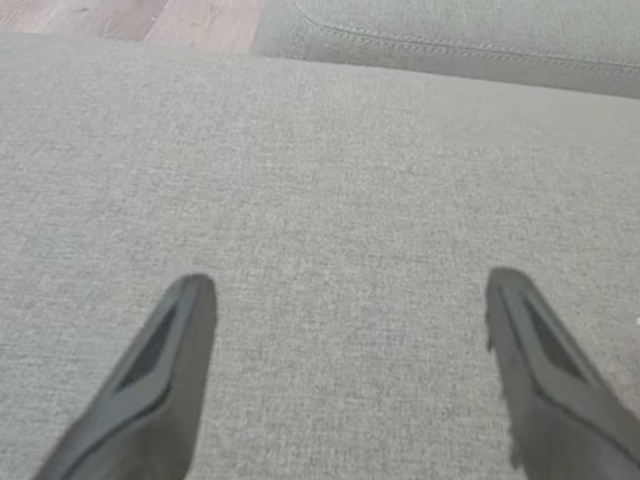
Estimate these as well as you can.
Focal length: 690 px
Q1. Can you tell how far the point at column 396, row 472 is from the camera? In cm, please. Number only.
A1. 19.7

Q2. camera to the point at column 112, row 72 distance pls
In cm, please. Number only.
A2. 39.4

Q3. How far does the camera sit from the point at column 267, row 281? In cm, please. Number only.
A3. 25.2

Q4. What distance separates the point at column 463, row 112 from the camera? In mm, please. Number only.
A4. 379

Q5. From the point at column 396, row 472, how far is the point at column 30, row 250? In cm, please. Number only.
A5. 15.7

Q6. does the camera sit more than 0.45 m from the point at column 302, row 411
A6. no

